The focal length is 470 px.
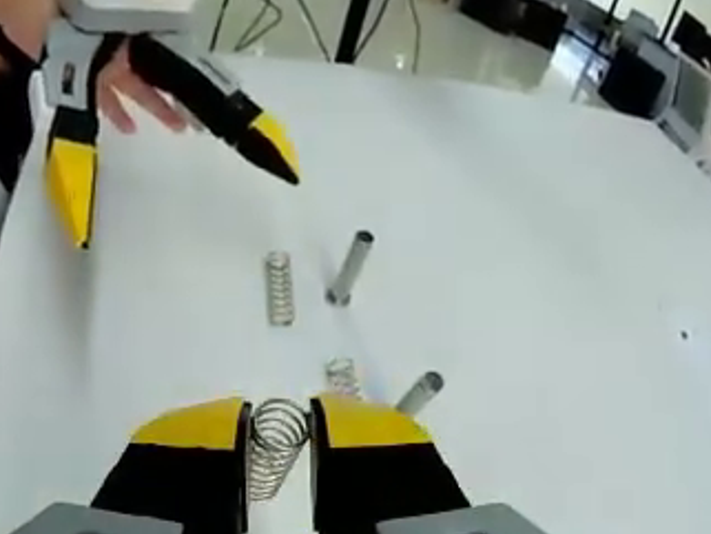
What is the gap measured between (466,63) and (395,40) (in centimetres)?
58.8

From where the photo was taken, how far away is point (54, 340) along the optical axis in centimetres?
22.0

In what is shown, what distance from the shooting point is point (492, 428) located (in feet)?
0.901

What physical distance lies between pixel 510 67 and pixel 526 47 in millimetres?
1135

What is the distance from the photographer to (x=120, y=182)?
31.9 cm

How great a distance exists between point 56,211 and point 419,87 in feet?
1.642

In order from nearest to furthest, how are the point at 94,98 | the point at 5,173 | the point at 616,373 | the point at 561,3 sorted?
the point at 94,98 → the point at 5,173 → the point at 616,373 → the point at 561,3

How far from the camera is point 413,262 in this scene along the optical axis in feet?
1.172

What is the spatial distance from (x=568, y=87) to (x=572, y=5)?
1548mm

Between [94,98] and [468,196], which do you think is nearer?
[94,98]

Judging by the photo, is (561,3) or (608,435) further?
(561,3)

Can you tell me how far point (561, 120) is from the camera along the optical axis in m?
0.715

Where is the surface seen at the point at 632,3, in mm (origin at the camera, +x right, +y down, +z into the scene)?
(3313, -2712, 4010)

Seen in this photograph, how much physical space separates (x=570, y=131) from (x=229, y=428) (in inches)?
29.30

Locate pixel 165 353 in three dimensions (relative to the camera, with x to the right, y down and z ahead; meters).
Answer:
(-0.103, 0.051, 0.242)

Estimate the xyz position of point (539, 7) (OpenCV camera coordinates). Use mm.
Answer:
(2129, -2653, 4252)

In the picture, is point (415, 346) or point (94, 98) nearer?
point (94, 98)

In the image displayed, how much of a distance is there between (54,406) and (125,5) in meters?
0.218

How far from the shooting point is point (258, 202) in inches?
13.86

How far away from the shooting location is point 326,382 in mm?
265

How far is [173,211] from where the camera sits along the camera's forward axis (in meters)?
0.317

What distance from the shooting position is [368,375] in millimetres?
277

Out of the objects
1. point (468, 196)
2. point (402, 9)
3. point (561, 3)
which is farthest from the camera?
point (561, 3)
